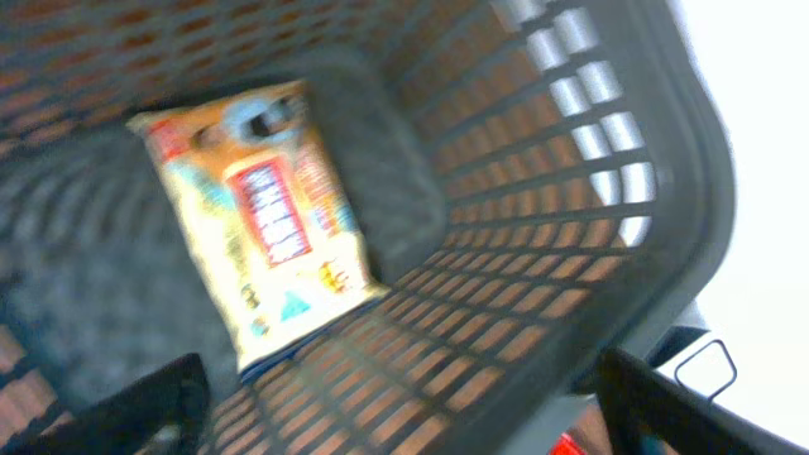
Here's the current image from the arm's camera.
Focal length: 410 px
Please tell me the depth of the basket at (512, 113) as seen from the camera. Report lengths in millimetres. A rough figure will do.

323 mm

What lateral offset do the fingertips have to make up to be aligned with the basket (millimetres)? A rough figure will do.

right 84 mm

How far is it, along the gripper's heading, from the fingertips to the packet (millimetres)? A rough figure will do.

236 mm

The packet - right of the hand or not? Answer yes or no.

no

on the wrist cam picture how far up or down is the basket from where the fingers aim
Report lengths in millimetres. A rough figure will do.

up 12 mm

